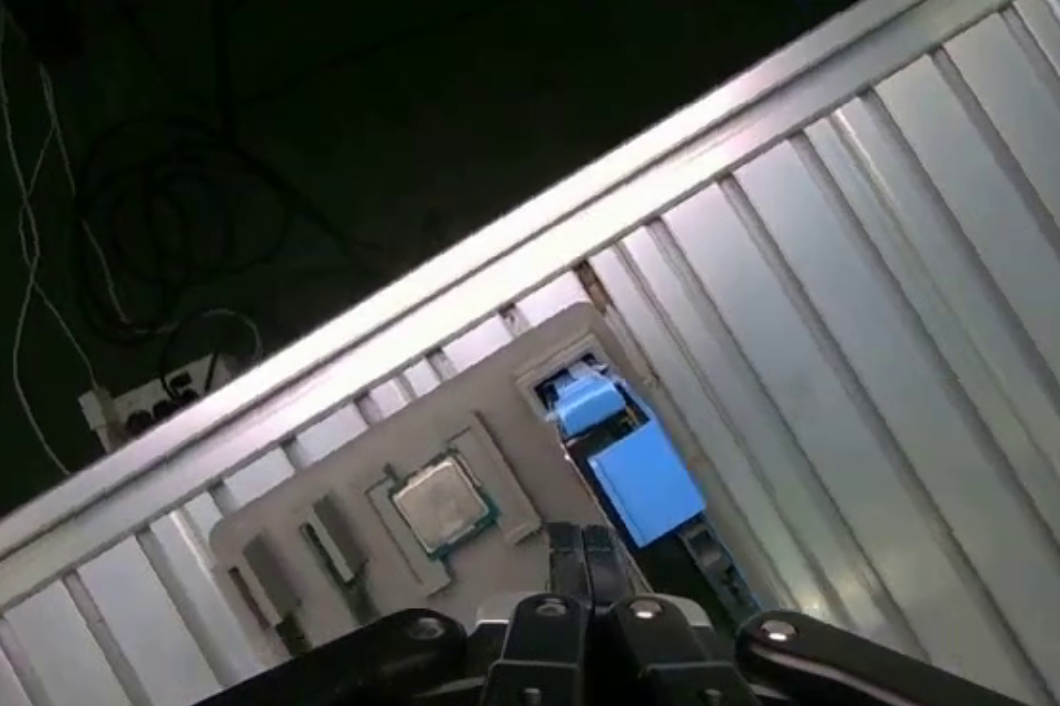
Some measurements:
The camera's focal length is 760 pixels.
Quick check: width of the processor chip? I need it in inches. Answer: 1.3 inches
